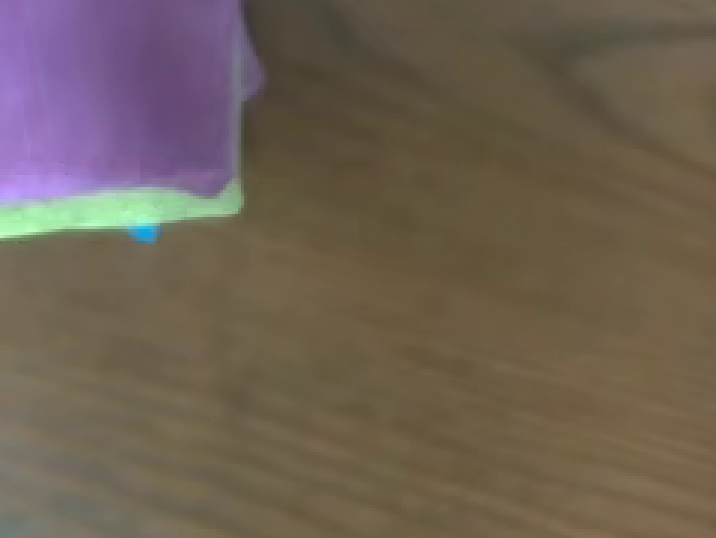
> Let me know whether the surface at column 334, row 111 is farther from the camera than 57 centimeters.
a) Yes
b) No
b)
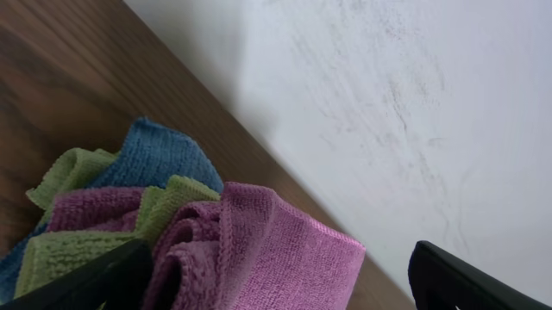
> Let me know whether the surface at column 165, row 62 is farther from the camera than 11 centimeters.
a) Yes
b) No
a)
